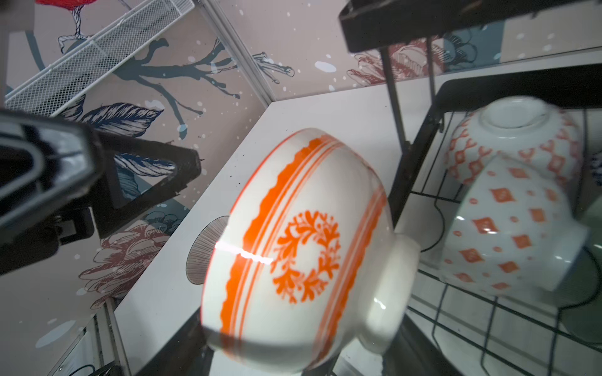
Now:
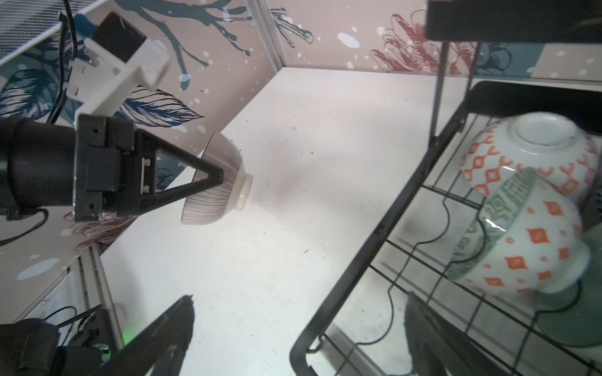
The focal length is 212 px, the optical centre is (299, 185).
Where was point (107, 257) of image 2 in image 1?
[120, 310]
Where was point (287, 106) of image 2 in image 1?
[278, 135]
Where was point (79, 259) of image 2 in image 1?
[95, 318]
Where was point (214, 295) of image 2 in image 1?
hidden
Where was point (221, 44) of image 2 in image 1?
[212, 93]
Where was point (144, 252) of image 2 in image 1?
[155, 299]
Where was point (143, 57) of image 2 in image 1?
moved
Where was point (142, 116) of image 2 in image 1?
[146, 168]
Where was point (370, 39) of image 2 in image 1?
[344, 61]
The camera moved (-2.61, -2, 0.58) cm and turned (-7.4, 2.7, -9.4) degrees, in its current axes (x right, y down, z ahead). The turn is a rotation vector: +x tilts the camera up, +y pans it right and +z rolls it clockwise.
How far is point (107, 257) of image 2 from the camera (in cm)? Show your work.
Same point in image 1: (120, 310)
Lens distortion: small, but non-square pixels can throw off triangulation
Estimated depth ≈ 48.9 cm
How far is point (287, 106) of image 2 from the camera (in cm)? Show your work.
Same point in image 1: (278, 135)
Lens distortion: small
Corrected for the turn = (278, 135) rotated by (7.4, -2.7, 9.4) degrees = (278, 101)
Shift in x = 278 - 287 = -9 px, too small to triangulate
Estimated depth ≈ 56.2 cm
